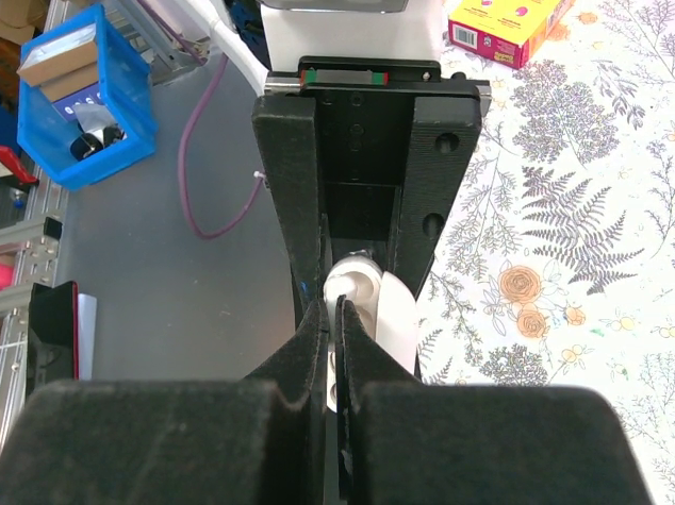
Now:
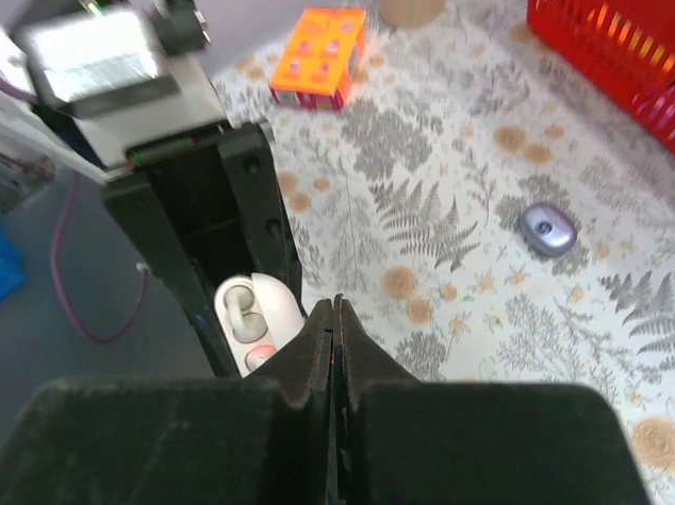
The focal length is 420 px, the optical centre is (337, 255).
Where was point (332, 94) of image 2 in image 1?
[520, 45]
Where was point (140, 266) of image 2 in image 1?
[257, 174]
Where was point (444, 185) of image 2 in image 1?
[617, 193]
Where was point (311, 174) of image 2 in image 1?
hidden
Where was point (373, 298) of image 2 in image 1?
[484, 290]
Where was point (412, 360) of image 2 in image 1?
[503, 374]
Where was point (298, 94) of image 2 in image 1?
[479, 36]
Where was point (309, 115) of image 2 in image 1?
[481, 64]
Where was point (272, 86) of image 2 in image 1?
[451, 20]
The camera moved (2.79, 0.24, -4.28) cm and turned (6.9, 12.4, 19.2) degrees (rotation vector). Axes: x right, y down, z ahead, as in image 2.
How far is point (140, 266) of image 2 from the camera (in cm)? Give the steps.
Match in image 1: (257, 174)
Lens distortion: small
With the camera's turn undone = (257, 174) rotated by (-6.9, -12.4, -19.2) degrees = (145, 269)
Disparity in x = 145 − 140 = 5 px, too small to triangulate
Estimated depth ≈ 57.7 cm
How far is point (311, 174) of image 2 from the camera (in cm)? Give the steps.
Match in image 1: hidden, so can't triangulate
Estimated depth ≈ 57.6 cm
